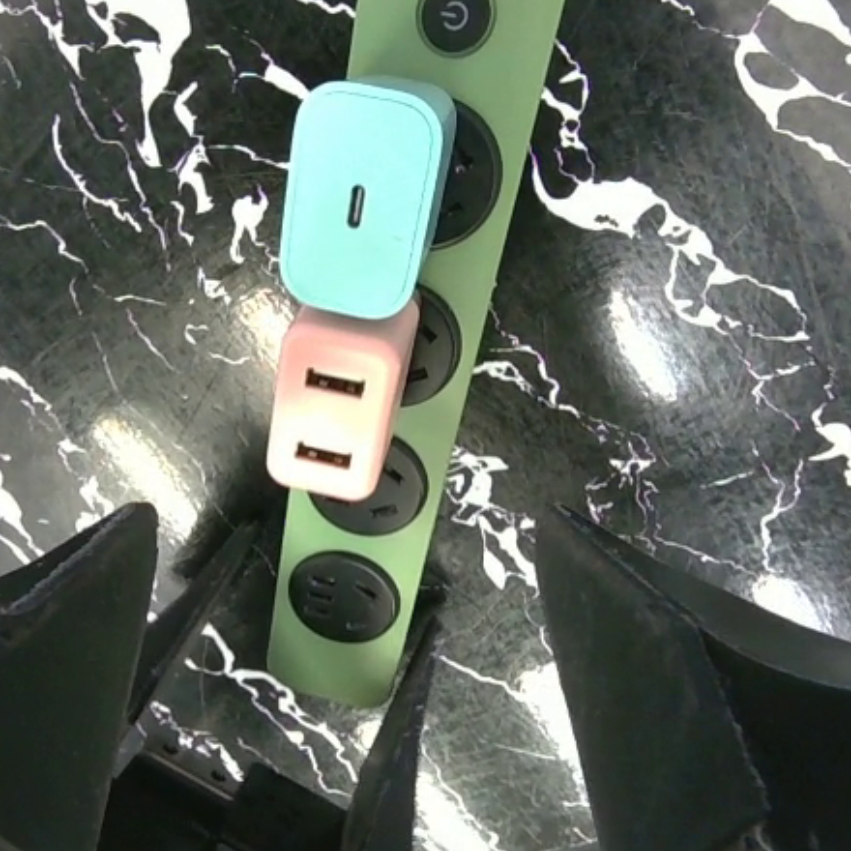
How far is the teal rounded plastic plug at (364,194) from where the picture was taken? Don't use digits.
fourteen centimetres
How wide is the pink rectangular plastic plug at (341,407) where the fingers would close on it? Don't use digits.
three centimetres
